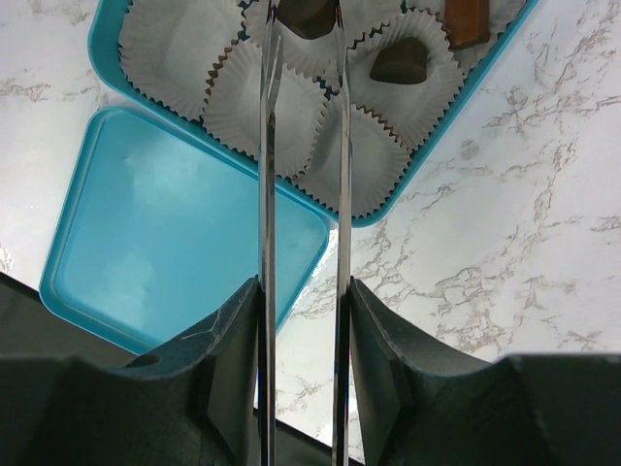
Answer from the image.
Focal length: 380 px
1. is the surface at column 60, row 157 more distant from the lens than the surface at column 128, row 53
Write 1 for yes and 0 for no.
1
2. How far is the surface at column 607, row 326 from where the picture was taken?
291 mm
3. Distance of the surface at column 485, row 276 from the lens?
284 mm
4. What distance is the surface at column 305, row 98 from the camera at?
225 mm
